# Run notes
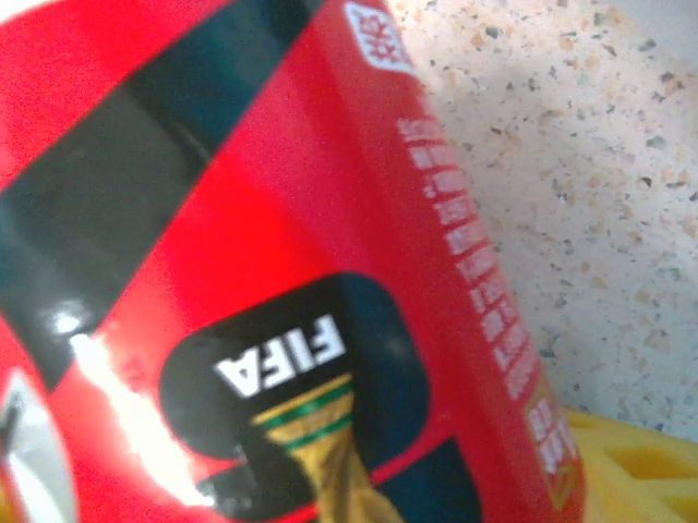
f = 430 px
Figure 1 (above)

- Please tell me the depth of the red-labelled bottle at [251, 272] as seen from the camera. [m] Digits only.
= 0.039
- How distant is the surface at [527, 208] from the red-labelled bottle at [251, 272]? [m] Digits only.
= 0.074
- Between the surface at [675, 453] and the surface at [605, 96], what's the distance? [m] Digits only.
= 0.070
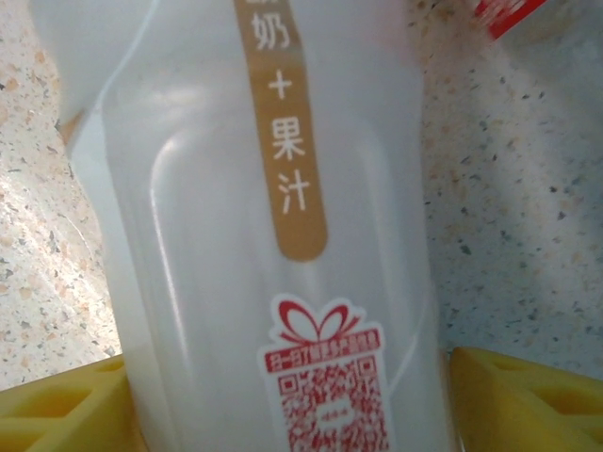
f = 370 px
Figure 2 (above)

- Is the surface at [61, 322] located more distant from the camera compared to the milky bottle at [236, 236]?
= Yes
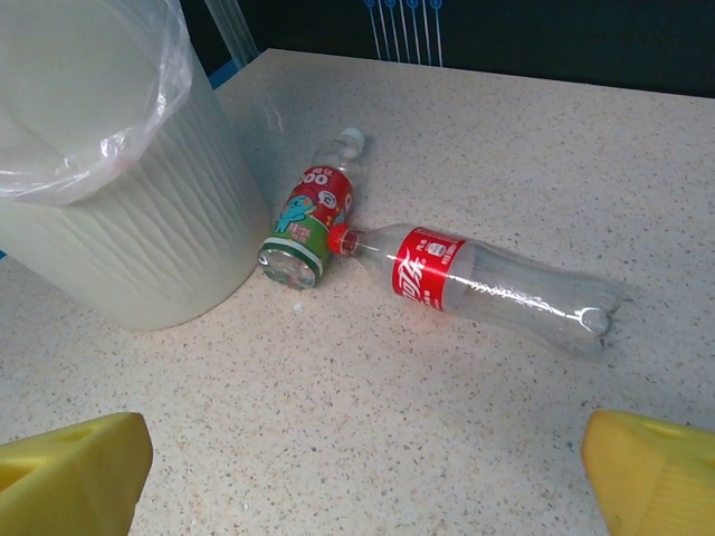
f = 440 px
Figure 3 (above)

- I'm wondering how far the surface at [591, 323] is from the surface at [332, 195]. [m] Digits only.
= 0.254
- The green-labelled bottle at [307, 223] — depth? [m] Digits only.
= 0.403
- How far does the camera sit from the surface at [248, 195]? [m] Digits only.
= 0.437
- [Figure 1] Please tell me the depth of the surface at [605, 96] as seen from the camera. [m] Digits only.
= 0.090
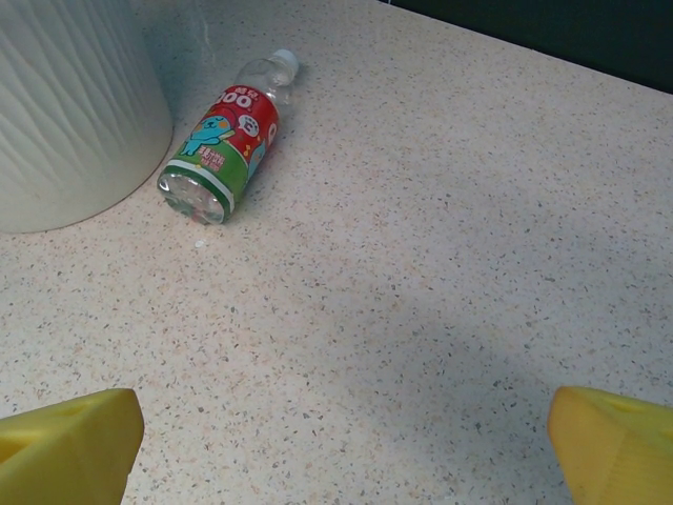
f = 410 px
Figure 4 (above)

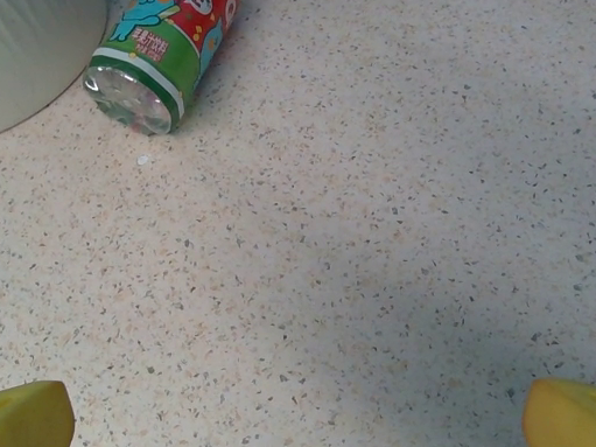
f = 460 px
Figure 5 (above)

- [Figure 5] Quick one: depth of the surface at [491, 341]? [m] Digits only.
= 0.229
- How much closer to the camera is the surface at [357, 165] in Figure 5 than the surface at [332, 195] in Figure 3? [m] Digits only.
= 0.148
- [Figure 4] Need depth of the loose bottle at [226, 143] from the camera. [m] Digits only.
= 0.329
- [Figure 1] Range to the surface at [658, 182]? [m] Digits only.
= 0.089
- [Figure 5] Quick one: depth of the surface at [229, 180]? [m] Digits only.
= 0.287
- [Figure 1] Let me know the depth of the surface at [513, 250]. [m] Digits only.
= 0.095
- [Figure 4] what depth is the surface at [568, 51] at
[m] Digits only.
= 0.460
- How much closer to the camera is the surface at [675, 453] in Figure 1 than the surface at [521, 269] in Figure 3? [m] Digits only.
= 0.268
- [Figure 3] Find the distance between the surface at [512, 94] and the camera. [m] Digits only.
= 0.544
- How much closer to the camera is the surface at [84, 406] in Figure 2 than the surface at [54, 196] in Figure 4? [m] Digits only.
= 0.262
